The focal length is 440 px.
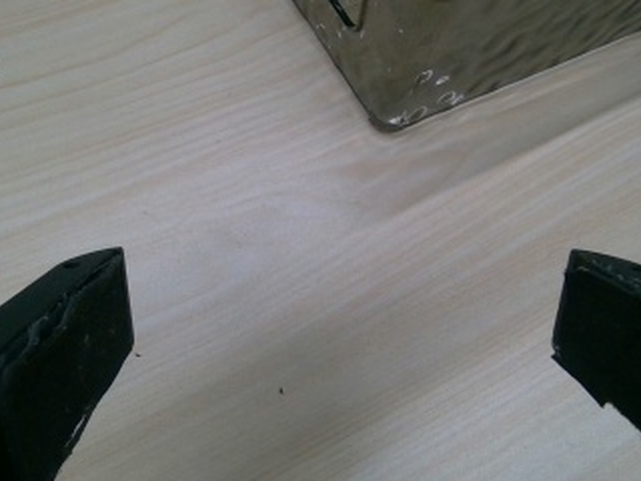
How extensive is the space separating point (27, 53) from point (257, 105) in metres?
0.12

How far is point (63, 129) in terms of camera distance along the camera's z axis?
0.653ft

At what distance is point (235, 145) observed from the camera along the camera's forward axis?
0.20 meters

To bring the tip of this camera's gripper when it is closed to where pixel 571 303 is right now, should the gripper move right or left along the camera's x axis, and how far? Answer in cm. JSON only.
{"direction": "right", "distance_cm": 4.5}

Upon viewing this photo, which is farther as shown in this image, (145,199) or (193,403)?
(145,199)

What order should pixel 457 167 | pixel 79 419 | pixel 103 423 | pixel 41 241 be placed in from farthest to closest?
pixel 457 167 > pixel 41 241 > pixel 103 423 > pixel 79 419

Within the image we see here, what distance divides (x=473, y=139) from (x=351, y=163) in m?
0.06

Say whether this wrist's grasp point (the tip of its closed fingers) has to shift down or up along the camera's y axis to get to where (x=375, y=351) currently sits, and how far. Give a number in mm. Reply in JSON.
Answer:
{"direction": "down", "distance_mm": 36}

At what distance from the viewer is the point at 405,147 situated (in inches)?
8.20

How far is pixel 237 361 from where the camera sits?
0.17 metres

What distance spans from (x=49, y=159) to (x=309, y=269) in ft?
0.42

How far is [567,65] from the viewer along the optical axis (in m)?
0.23

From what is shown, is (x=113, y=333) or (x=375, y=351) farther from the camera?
(x=375, y=351)

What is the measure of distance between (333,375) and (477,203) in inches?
3.97

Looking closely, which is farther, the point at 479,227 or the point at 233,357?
the point at 479,227

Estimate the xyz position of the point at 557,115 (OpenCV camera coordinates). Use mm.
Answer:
(118, -63, 221)

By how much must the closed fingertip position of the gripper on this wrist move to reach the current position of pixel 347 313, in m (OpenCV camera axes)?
(0.006, 0.022, 0.063)

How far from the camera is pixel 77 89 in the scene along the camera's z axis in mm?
208

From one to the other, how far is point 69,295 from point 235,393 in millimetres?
104

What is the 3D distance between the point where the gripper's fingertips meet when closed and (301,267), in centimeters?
7.0

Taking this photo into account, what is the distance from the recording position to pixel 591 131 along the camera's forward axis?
0.718 ft

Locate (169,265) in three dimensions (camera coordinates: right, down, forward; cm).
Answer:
(-6.3, 1.0, 17.8)

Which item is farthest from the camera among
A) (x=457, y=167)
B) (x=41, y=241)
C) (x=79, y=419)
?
(x=457, y=167)

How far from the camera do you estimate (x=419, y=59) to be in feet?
0.54

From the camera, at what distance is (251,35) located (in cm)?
22.8

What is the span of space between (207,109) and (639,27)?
23.3 cm

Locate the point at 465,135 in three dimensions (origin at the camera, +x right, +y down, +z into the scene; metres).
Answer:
(0.070, -0.051, 0.213)
